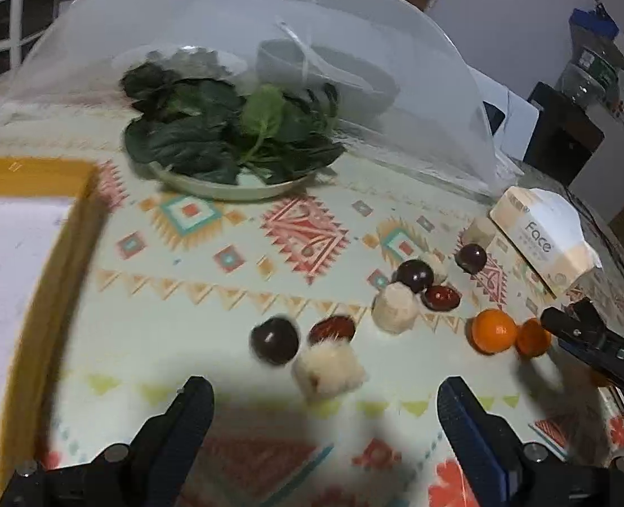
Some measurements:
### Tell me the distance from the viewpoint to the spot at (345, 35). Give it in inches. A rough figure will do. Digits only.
15

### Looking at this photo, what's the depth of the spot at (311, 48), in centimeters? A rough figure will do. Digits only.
41

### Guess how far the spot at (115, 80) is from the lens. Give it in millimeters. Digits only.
340

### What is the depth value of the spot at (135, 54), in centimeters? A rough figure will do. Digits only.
35

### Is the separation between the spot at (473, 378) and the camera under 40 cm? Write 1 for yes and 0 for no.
1

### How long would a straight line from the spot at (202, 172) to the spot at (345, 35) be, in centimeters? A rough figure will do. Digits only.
29

